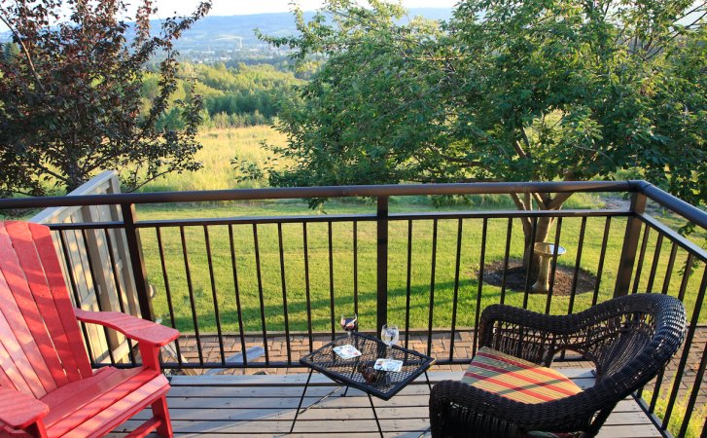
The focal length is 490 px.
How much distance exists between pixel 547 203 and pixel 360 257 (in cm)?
308

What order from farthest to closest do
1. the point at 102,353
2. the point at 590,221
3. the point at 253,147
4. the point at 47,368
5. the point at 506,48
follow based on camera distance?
the point at 253,147
the point at 590,221
the point at 506,48
the point at 102,353
the point at 47,368

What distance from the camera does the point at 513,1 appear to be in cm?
587

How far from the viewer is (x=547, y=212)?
7.90ft

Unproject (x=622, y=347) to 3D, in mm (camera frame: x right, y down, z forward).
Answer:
(1015, 486, 1855)

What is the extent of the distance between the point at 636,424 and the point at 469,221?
27.9ft

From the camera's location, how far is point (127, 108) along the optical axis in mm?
6406

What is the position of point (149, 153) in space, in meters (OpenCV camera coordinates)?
(-2.80, -0.90, 6.76)

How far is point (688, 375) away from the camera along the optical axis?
5.27 meters

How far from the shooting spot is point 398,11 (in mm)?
7672

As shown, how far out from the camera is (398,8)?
7.70 m

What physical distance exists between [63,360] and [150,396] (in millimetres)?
519

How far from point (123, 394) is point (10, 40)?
19.4 ft

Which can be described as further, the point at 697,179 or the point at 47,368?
the point at 697,179

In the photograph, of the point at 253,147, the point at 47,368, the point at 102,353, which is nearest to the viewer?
the point at 47,368

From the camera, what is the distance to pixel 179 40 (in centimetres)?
668

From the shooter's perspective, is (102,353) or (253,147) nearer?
(102,353)

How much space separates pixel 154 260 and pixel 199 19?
4371 millimetres

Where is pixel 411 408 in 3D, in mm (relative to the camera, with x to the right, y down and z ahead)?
(288, 934, 2432)

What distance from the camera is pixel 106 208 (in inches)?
210

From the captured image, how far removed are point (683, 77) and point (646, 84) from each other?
755 millimetres

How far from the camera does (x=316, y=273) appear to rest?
779 cm

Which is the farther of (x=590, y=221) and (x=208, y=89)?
(x=208, y=89)
